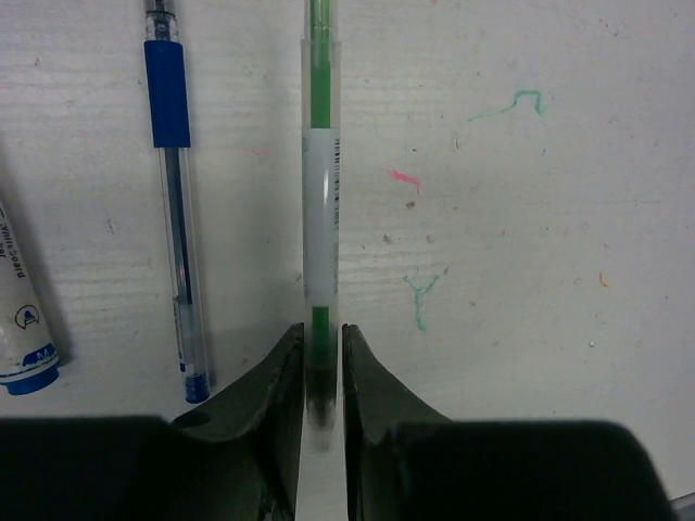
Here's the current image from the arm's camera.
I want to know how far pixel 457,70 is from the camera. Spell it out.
sixteen centimetres

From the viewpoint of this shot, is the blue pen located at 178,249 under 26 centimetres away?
yes

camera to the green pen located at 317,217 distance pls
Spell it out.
fourteen centimetres

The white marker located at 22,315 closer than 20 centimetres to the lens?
yes

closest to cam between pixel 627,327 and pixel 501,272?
pixel 501,272

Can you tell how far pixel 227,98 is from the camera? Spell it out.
thirteen centimetres

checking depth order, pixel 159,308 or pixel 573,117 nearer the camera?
pixel 159,308

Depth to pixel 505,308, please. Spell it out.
eighteen centimetres

